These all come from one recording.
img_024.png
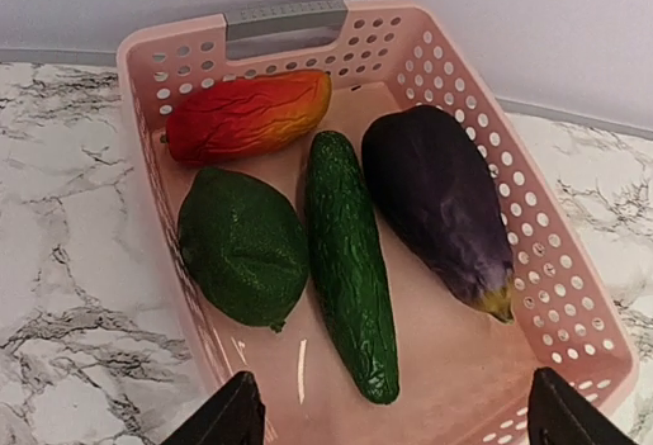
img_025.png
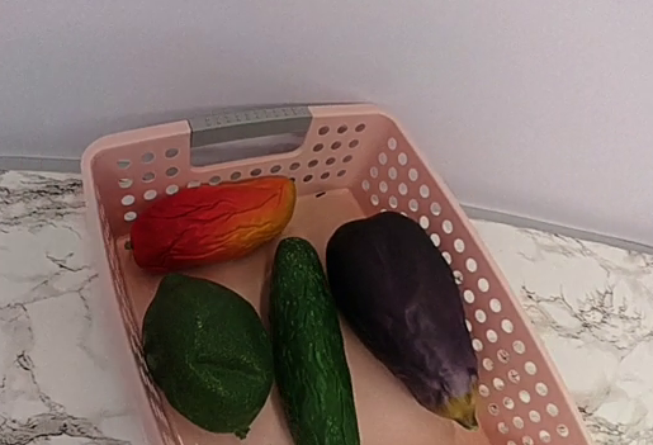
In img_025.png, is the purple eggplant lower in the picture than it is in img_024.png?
yes
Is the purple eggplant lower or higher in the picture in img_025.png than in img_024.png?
lower
